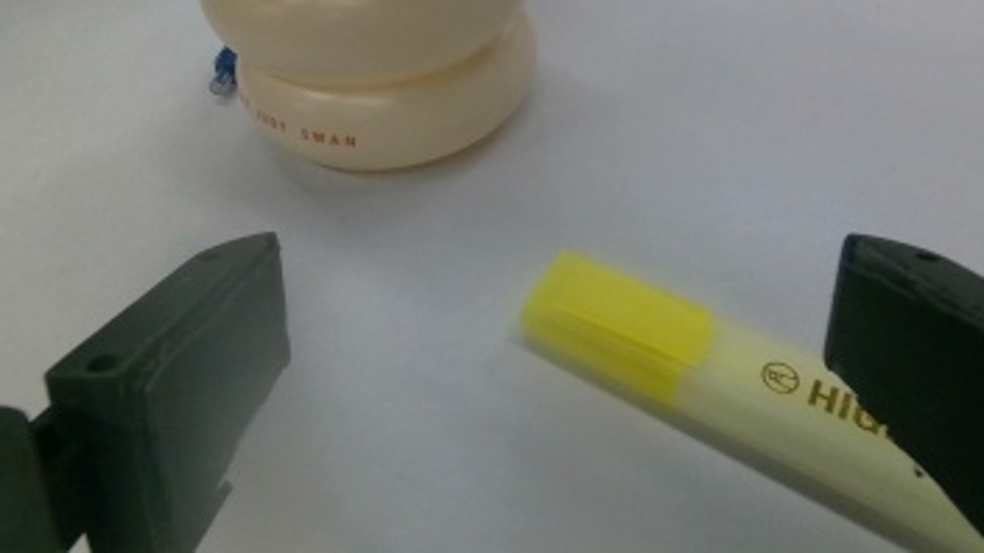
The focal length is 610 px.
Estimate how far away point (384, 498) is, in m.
0.128
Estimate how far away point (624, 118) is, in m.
0.210
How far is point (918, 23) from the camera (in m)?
0.239
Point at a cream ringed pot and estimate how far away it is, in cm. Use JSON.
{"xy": [370, 20], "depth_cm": 15.5}
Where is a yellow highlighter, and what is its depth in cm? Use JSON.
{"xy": [669, 342], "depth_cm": 13.3}
